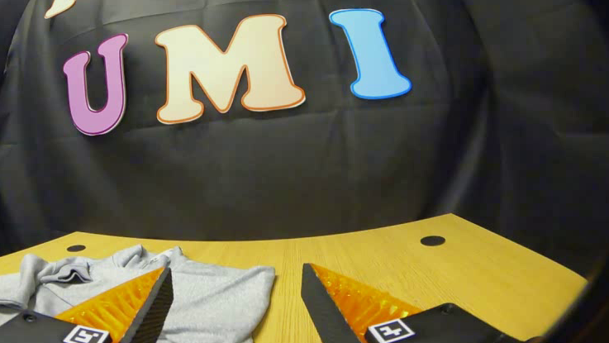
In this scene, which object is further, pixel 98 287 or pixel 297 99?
pixel 297 99

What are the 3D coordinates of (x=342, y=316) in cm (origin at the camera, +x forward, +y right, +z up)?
(10.0, 2.1, -7.1)

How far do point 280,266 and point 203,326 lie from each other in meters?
0.25

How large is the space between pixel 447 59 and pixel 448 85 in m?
0.10

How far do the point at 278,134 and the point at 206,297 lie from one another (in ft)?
1.44

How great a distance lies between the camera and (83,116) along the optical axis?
563 mm

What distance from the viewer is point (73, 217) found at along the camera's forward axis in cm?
60.4

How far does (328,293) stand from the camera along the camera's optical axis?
0.12 m

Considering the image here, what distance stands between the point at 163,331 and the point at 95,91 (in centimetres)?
74.7

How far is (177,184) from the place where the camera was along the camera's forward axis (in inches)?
24.72

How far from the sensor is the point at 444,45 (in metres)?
0.64

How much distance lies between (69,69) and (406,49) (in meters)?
1.05

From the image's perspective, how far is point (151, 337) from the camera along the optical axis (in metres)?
0.08

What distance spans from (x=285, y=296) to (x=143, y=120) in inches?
23.48

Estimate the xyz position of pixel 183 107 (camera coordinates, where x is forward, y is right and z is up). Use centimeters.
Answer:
(60.5, -30.5, 18.7)

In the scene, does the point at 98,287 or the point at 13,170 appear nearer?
the point at 98,287

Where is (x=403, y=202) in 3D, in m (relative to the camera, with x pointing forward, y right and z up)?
(0.680, 0.273, -0.095)

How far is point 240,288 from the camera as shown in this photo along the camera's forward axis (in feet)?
1.37

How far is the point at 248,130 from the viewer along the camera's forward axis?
628mm

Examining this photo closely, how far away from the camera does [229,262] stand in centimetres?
53.9

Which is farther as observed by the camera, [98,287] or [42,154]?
[42,154]
